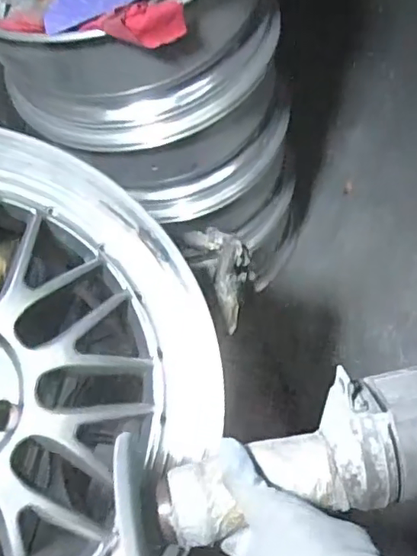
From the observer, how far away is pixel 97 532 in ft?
1.754

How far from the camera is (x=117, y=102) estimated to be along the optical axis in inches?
33.88

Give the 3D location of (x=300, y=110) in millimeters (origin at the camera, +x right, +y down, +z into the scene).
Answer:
(275, -499, 1664)

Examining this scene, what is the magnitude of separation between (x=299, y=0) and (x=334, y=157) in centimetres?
48.9

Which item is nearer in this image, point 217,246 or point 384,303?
point 217,246

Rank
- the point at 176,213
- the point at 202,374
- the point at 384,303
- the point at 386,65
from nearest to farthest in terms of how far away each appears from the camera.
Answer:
the point at 202,374
the point at 176,213
the point at 384,303
the point at 386,65

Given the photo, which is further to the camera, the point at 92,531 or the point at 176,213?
the point at 176,213

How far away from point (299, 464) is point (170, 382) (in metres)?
0.178

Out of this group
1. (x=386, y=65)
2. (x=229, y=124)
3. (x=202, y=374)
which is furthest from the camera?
(x=386, y=65)

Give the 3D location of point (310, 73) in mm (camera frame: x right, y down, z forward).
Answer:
(310, -620, 1681)

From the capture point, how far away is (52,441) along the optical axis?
0.540 m

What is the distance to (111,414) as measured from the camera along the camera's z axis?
56.1cm

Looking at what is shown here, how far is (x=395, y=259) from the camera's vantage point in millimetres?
1379

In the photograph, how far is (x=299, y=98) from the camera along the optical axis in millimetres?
1655

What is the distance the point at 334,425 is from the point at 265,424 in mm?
810

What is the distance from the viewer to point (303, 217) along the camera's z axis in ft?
4.564

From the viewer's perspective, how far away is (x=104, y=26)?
2.291 ft

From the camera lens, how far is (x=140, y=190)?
102.6cm

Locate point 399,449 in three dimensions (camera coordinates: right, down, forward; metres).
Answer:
(0.146, 0.130, 0.438)

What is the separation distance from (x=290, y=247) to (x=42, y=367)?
90.5cm

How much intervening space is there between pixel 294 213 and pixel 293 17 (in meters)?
0.684

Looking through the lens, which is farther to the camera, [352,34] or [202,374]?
[352,34]

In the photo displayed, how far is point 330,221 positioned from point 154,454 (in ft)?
3.082
